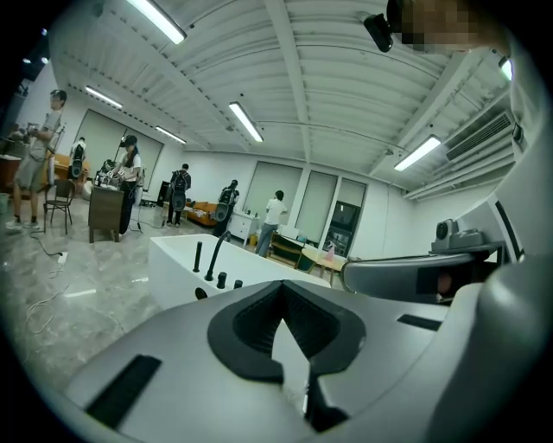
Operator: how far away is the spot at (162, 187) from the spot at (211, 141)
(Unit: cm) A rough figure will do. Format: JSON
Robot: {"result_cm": 251}
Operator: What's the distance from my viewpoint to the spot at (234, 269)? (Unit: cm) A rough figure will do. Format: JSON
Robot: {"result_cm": 125}
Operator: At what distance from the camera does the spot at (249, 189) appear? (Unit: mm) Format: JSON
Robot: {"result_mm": 3949}
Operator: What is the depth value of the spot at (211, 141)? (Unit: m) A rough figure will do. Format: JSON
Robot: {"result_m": 3.87}
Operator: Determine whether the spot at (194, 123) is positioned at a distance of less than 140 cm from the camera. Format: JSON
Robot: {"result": false}
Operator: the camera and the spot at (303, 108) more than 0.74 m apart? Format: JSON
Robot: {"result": true}
